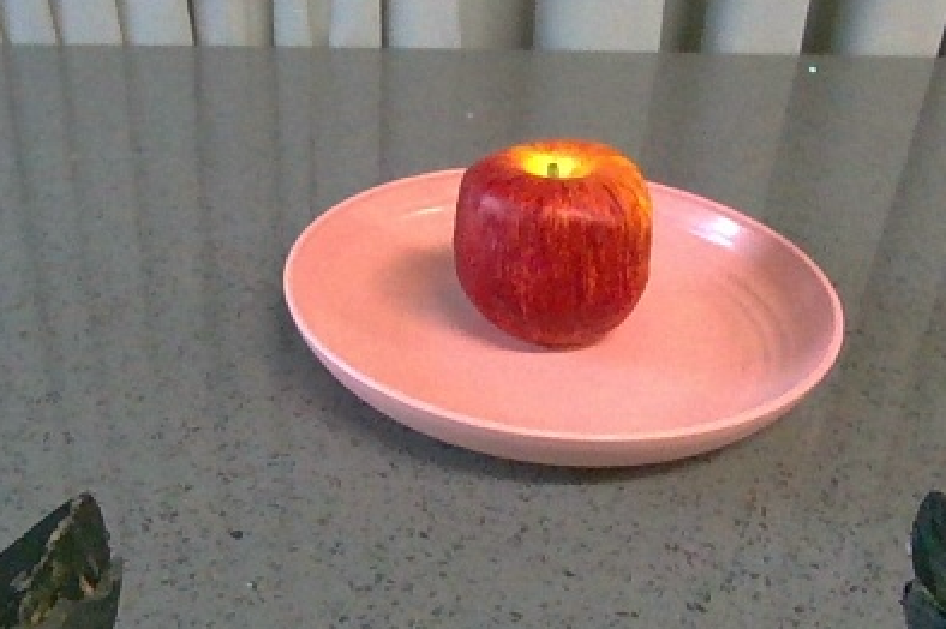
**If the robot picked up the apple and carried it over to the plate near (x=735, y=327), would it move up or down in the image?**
down

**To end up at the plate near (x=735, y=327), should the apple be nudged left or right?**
right

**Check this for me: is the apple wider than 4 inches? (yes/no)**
No

